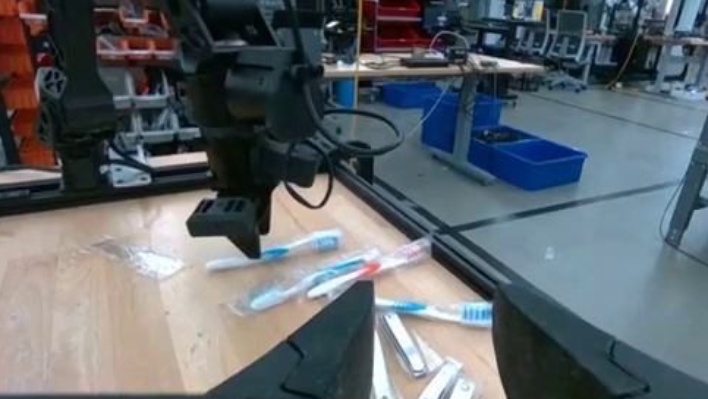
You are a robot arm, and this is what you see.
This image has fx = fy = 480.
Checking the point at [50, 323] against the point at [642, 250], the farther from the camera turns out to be the point at [642, 250].
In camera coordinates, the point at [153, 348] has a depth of 41.4 centimetres.
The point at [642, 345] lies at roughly 165.3 centimetres from the camera.
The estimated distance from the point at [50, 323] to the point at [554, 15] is 587.4 centimetres.
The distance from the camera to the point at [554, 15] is 526.0 centimetres.
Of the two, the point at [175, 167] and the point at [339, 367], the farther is the point at [175, 167].
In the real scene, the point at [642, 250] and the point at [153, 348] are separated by 252.2 centimetres, point to point.
